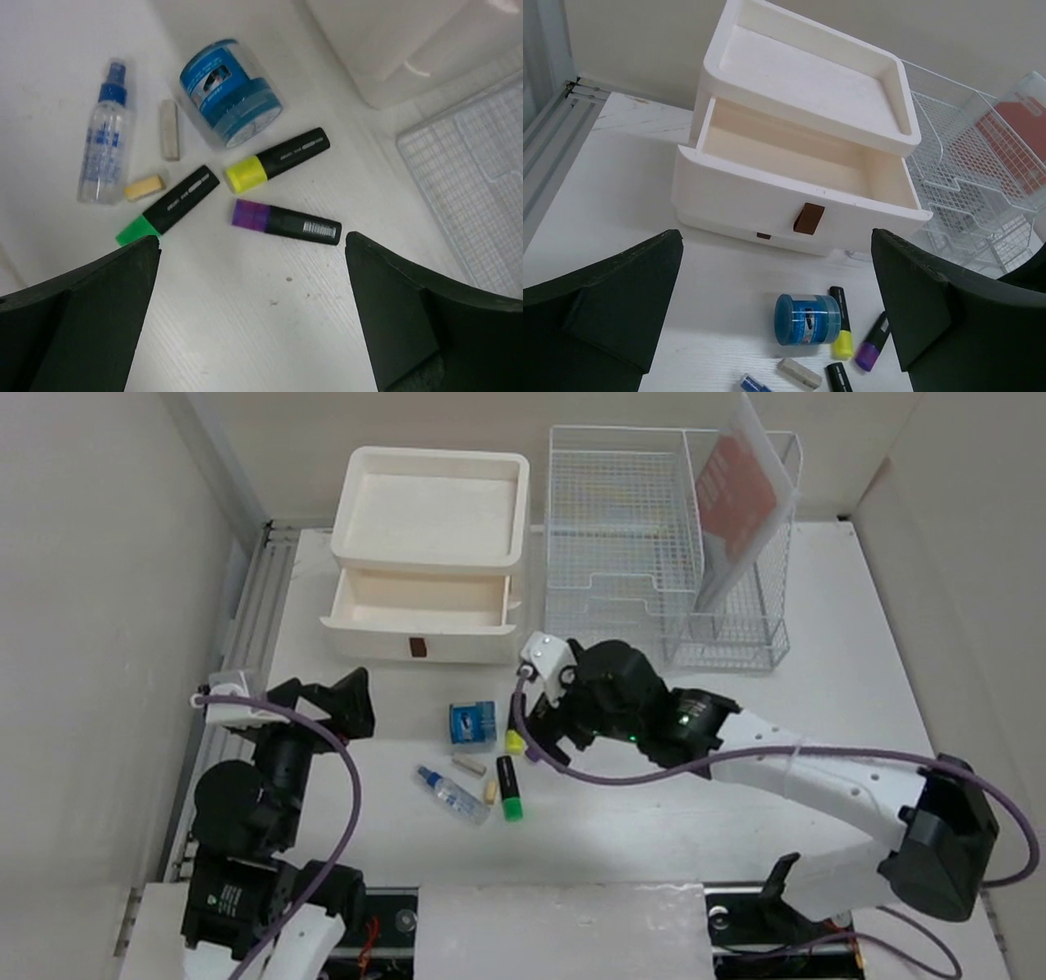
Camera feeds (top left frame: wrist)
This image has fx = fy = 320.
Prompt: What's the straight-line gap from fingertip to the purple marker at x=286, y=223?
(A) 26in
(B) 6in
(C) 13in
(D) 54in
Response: (B)

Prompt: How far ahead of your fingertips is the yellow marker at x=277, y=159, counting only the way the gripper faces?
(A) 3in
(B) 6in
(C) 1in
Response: (B)

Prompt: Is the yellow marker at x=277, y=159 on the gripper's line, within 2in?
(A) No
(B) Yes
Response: (A)

